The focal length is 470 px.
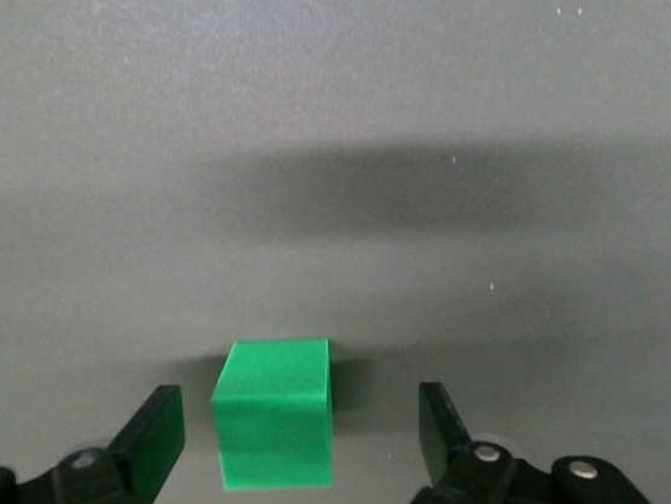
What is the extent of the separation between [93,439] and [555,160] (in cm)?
18.7

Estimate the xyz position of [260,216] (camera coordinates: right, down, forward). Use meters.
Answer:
(-0.024, -0.011, 0.150)

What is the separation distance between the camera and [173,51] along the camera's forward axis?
0.444 ft

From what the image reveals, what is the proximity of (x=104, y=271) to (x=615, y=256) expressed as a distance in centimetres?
16.8

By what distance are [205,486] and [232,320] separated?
7.0 centimetres

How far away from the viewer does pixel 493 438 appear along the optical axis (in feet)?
0.57

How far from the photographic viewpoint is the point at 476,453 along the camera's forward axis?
0.365 feet

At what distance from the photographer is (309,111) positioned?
14.1 cm

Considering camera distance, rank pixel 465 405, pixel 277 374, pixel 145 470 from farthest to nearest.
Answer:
pixel 465 405
pixel 277 374
pixel 145 470

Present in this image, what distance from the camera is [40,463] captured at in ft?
0.58

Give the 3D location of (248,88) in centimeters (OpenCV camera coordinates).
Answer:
(-2.6, -4.8, 13.8)

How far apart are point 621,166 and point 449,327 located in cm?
7.4

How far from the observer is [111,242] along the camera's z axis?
5.97 inches

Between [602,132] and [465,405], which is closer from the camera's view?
[602,132]

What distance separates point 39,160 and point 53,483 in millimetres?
94

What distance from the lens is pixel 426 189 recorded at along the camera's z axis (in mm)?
148

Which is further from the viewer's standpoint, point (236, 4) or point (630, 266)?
point (630, 266)

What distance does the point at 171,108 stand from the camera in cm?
14.0

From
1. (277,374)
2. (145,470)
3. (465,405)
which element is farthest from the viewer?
(465,405)

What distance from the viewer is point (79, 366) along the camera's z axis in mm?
165

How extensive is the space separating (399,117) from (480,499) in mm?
101

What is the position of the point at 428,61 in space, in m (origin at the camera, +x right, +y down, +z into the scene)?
(0.027, -0.056, 0.137)
